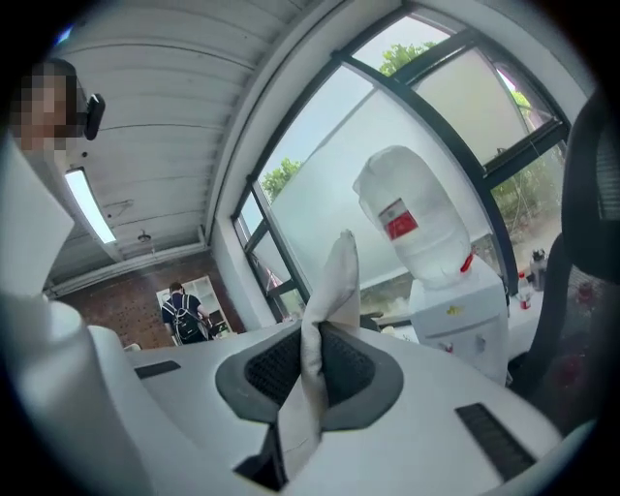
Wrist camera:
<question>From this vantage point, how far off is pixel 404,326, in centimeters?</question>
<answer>It's roughly 94.2 centimeters from the lens.</answer>
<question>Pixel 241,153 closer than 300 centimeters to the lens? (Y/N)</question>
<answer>Y</answer>
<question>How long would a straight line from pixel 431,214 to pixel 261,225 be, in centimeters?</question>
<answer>Around 189.4 centimeters.</answer>
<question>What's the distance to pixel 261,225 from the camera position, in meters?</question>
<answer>I'd say 1.911 meters.</answer>
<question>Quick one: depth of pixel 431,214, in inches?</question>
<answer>Maybe 13.5 inches.</answer>
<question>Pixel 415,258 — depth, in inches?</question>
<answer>Roughly 16.4 inches from the viewpoint.</answer>
